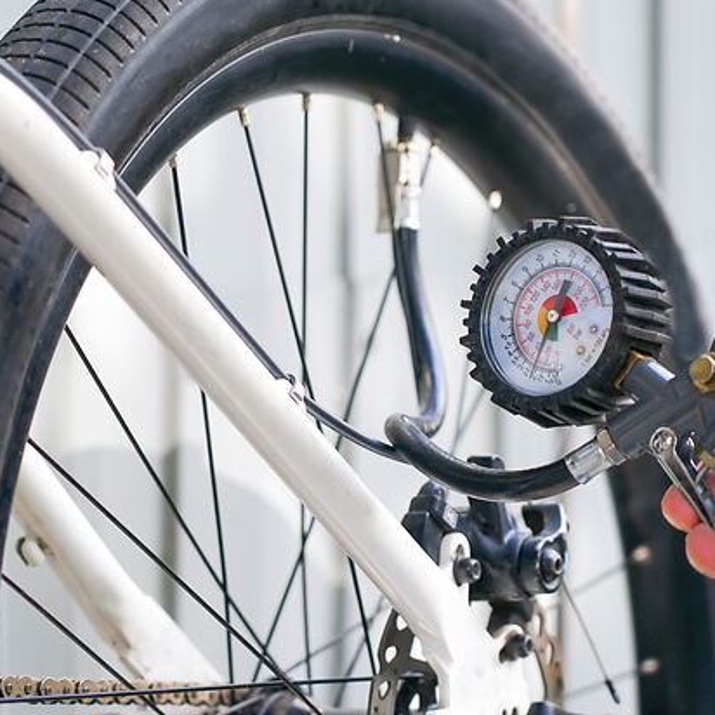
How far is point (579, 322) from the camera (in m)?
1.491
